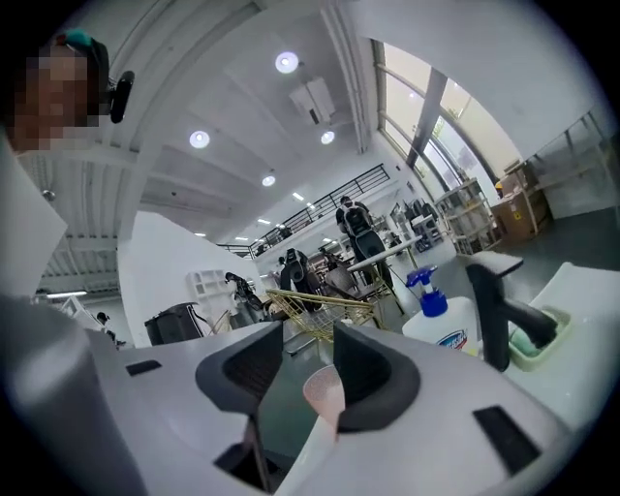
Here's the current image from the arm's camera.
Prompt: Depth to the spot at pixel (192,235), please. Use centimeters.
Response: 345.7 centimeters

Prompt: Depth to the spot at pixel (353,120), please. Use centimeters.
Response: 402.3 centimeters

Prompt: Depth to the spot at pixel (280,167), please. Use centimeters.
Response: 567.1 centimeters

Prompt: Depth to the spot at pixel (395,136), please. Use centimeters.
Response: 358.9 centimeters

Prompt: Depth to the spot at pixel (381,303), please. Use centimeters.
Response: 179.7 centimeters

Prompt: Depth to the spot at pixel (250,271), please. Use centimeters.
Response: 518.0 centimeters

